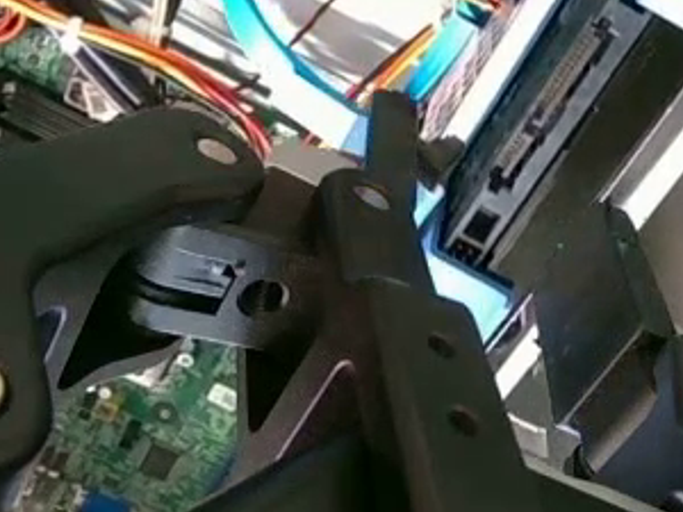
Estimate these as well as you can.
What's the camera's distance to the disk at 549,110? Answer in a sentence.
It's roughly 17.3 cm from the lens.
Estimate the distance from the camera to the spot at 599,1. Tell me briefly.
Depth: 16.3 cm.
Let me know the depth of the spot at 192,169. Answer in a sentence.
I'd say 10.7 cm.
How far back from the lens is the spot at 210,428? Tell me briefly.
Close to 41.7 cm.
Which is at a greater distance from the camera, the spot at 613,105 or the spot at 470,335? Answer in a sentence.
The spot at 613,105 is deeper.
